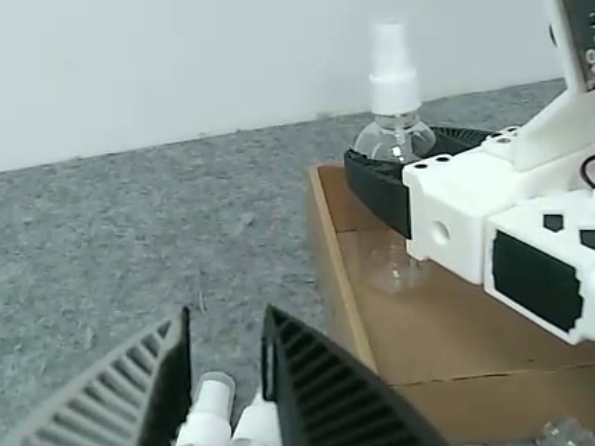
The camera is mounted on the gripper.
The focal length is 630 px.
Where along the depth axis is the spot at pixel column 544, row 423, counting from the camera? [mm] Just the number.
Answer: 295
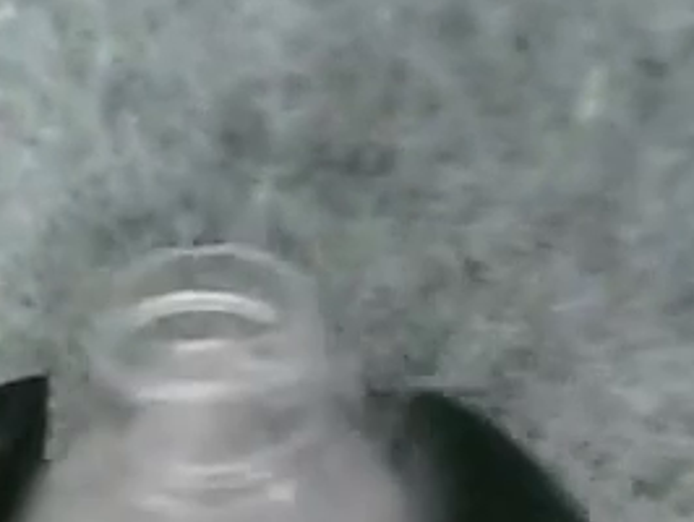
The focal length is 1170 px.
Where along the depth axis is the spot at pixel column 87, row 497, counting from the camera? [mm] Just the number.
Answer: 116
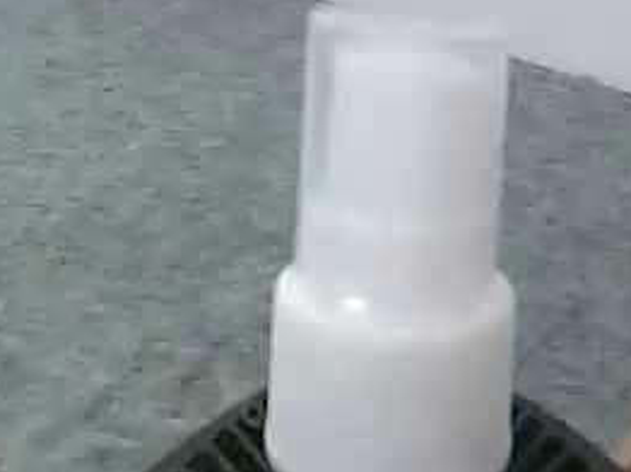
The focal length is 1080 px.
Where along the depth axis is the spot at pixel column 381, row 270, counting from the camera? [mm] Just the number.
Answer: 102
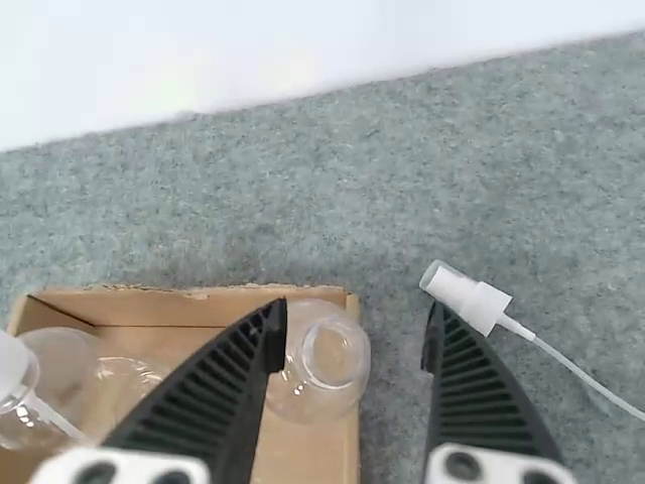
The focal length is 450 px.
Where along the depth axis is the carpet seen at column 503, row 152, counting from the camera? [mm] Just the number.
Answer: 298
